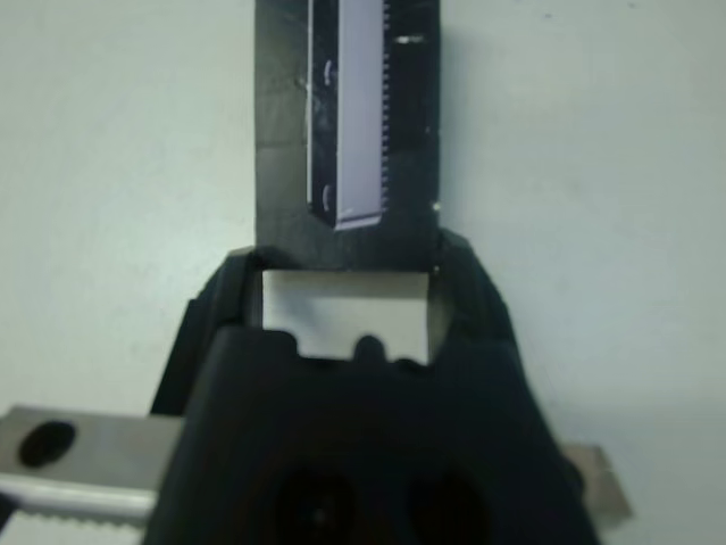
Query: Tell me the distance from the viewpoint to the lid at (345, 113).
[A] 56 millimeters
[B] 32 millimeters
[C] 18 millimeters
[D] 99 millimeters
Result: D
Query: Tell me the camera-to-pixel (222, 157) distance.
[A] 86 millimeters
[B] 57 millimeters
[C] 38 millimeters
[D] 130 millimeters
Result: D
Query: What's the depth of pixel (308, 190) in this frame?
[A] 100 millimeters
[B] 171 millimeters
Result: A
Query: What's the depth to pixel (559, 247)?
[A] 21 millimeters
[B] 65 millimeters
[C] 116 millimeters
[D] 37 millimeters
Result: C
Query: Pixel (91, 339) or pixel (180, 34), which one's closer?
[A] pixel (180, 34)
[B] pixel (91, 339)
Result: B
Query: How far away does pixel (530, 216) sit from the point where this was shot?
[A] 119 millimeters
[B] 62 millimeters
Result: A
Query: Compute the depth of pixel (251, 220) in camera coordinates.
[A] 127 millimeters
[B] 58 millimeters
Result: A
